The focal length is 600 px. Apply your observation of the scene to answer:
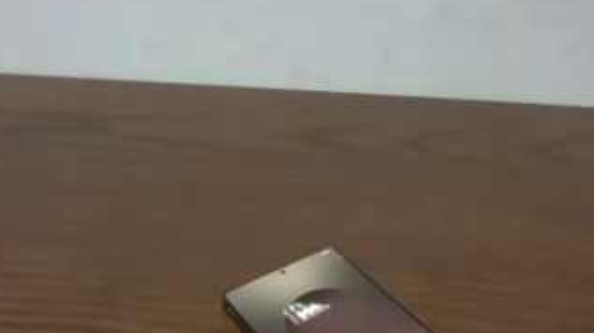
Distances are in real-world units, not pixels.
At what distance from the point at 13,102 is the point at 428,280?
420mm

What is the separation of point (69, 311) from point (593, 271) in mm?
317

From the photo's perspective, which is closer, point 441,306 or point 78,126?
point 441,306

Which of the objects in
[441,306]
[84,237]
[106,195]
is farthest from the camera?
[106,195]

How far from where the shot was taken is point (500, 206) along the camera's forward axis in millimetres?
437

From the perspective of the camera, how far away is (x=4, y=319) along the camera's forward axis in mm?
349

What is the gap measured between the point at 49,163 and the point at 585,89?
506 millimetres

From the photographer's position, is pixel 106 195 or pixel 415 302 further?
pixel 106 195

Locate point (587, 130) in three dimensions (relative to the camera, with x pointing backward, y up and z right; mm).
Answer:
(-552, 36, 284)

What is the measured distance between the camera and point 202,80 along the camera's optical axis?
2.049ft

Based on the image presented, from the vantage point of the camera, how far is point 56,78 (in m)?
0.64

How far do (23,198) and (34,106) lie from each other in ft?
0.52

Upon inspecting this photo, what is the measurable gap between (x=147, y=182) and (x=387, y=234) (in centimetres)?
18.4

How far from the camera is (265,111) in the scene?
58.0cm

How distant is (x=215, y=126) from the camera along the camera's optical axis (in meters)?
0.55

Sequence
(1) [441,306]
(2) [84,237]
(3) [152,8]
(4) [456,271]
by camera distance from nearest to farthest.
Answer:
(1) [441,306] < (4) [456,271] < (2) [84,237] < (3) [152,8]

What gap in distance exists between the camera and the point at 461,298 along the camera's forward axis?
35.0cm

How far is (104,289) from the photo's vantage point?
368 mm

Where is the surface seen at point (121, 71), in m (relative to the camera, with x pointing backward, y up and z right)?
(-0.627, 0.092, -0.165)

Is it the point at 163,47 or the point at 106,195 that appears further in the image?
the point at 163,47

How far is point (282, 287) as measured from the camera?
349mm

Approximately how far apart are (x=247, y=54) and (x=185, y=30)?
0.06 metres

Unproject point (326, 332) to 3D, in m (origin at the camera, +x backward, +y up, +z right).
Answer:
(-0.319, -0.088, 0.016)
